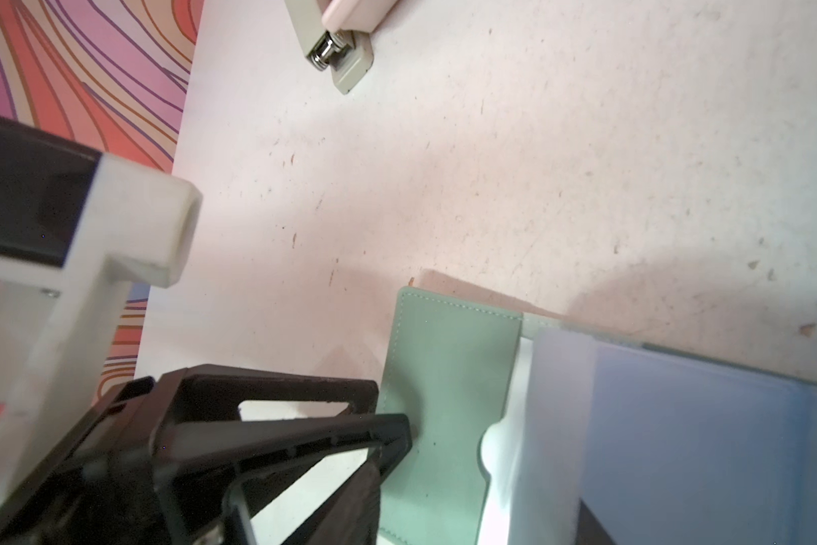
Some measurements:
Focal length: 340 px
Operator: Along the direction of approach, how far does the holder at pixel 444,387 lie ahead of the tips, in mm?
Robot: Around 49 millimetres
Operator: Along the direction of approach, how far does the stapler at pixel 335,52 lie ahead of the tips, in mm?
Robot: Around 187 millimetres
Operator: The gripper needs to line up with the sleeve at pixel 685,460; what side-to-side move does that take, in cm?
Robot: Right by 7 centimetres
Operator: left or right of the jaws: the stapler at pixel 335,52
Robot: Left
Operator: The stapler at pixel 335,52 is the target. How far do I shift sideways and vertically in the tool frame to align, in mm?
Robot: Left by 69 millimetres, then up by 117 millimetres
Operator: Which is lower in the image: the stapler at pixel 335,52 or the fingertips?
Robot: The fingertips
